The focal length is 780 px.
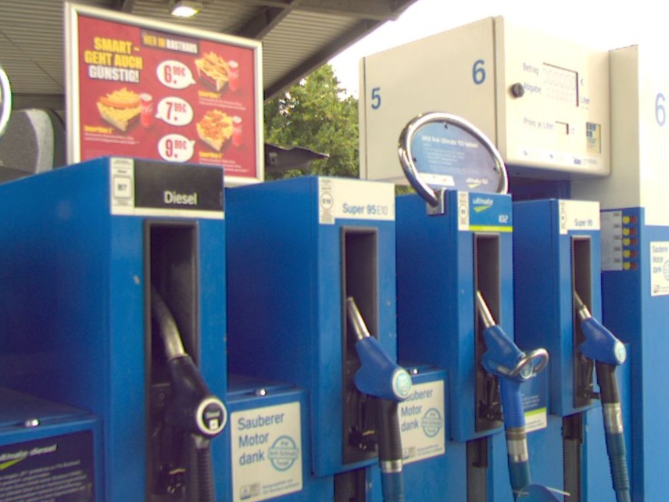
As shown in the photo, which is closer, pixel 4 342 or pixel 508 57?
pixel 508 57

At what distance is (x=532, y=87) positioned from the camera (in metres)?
2.04

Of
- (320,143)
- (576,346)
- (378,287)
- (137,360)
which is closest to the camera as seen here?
(320,143)

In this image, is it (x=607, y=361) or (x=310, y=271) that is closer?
(x=310, y=271)

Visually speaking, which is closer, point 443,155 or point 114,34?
point 114,34

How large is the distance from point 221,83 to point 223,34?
0.18 metres

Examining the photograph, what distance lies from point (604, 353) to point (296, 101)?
533 inches

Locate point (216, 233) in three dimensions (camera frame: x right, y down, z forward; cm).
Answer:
(-19, -3, 127)

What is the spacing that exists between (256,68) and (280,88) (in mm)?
75

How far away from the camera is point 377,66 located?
2.27m

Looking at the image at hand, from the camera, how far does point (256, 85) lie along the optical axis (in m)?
1.55

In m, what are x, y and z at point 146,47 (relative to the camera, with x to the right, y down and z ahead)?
(-0.37, -0.39, 1.54)

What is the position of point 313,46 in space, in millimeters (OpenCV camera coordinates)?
(-43, -390, 1552)

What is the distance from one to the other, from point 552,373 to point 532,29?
10.2 meters

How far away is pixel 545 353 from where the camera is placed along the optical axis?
13933mm

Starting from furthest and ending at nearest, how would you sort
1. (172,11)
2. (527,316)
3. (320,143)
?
(527,316), (320,143), (172,11)

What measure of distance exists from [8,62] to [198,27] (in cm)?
61

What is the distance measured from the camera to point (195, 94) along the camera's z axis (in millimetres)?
1470

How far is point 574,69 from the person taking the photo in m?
2.11

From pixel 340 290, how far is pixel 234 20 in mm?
667

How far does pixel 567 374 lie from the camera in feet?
37.1

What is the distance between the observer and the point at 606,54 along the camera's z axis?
2.10 m

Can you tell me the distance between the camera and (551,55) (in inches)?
69.3
